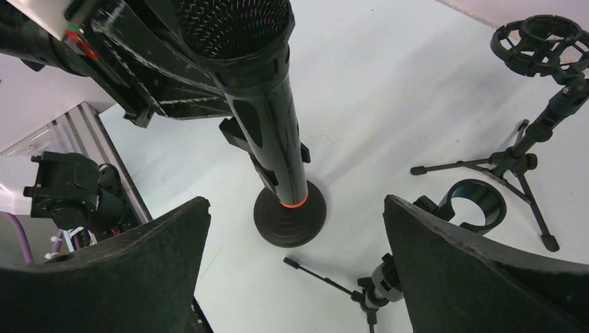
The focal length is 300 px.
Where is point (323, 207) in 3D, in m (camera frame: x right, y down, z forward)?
(0.039, 0.060, 0.446)

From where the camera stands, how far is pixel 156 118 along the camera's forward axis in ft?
1.94

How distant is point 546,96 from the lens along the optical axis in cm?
48.2

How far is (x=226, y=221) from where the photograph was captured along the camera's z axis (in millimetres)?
467

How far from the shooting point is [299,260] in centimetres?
42.3

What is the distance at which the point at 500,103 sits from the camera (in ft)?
1.61

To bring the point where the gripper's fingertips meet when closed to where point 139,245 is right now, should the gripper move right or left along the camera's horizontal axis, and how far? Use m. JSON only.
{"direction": "left", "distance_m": 0.044}

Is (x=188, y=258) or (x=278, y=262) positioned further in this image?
(x=278, y=262)

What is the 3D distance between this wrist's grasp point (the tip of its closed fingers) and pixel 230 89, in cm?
6.6

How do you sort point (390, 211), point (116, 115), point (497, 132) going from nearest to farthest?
1. point (390, 211)
2. point (497, 132)
3. point (116, 115)

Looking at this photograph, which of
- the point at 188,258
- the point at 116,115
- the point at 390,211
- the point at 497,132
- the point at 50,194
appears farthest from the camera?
the point at 116,115

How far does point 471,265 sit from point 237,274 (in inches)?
15.57

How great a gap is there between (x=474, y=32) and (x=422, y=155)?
0.986 feet

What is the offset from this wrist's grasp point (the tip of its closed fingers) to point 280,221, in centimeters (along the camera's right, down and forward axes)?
(-2.3, 6.2, 29.1)

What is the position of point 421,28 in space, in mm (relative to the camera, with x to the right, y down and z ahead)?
(250, -280, 597)

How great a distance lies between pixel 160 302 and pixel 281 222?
34.7 cm

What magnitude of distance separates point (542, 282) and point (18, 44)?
301mm

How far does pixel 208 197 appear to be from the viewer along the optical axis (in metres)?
0.49

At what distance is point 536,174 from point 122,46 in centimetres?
52.1

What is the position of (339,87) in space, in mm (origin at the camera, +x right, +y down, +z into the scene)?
(80, -151, 557)

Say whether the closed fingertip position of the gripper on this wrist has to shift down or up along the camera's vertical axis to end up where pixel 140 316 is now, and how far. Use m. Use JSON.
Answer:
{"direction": "down", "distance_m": 0.025}

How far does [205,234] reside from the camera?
0.470 feet

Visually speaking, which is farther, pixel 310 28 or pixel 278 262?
pixel 310 28

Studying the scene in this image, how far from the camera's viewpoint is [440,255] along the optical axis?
0.302 ft

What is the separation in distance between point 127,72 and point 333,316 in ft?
1.16

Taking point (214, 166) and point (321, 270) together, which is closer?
point (321, 270)

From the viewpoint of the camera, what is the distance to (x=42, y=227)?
20.17 inches
